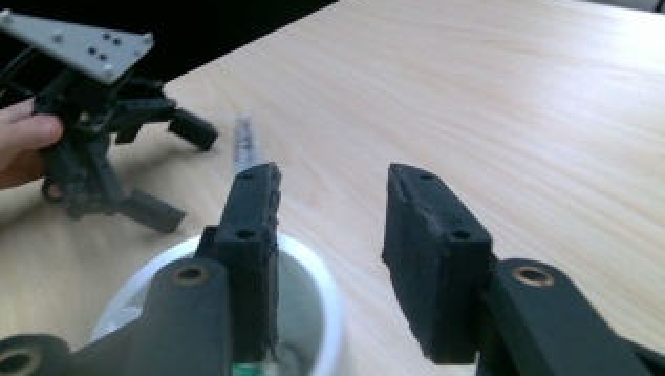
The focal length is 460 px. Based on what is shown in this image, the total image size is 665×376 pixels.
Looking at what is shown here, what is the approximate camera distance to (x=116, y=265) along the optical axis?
0.31 meters

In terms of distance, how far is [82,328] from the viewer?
271mm

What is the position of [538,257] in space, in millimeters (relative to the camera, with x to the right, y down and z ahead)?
(110, 37, 257)

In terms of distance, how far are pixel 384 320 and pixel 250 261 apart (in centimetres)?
18.5

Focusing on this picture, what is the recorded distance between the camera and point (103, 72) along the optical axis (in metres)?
0.27

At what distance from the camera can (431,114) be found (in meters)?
0.37

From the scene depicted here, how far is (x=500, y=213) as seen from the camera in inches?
11.23

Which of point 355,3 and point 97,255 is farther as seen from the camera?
point 355,3

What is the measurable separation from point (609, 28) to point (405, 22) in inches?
7.59

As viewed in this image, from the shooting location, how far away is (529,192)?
0.964ft

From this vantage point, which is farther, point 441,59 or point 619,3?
point 619,3

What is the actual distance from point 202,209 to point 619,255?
0.859 feet

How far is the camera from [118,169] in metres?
0.40

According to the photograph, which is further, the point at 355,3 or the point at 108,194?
the point at 355,3

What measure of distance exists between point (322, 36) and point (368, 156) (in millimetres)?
236

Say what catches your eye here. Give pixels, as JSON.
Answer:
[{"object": "handle", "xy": [244, 145]}]

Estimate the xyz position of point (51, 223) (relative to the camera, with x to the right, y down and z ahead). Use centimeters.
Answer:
(-22.9, 2.9, 35.3)

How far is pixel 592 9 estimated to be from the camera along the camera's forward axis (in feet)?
1.49
